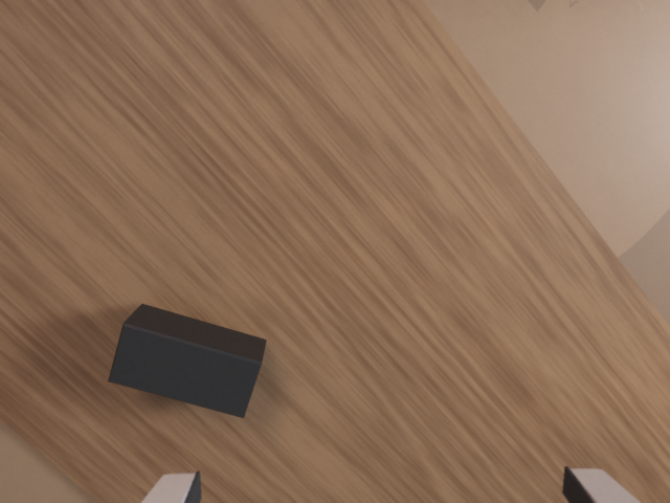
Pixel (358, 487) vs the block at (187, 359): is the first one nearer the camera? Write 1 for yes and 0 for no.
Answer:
0
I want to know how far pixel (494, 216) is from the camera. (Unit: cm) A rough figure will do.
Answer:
About 20 centimetres.
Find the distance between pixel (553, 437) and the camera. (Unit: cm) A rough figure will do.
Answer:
The depth is 22 centimetres.
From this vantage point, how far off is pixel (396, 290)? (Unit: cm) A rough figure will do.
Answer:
The depth is 20 centimetres.
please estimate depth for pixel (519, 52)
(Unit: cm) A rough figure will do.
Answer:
It's roughly 19 centimetres from the lens.
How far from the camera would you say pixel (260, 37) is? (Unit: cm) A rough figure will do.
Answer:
About 18 centimetres from the camera.
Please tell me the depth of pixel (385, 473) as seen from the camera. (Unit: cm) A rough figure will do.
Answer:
Approximately 22 centimetres.
